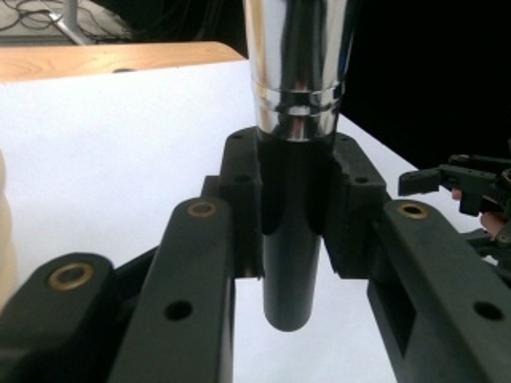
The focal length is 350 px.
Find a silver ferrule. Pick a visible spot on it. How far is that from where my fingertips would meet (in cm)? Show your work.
Where the fingertips would meet: pixel (283, 176), depth ≈ 10.8 cm
Silver ferrule: pixel (299, 29), depth ≈ 7.0 cm
Forward = object depth − fingertip depth = 7.0 − 10.8 = -3.8 cm
Right of the fingertips ≈ 0.2 cm
Down from the fingertips ≈ -2.8 cm
Distance = √(forward² + right² + down²) = √((-3.8)² + 0.2² + (-2.8)²) = 4.7 cm
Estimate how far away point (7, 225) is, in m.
0.16
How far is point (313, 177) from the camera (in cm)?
9.4
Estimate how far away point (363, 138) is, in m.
0.52
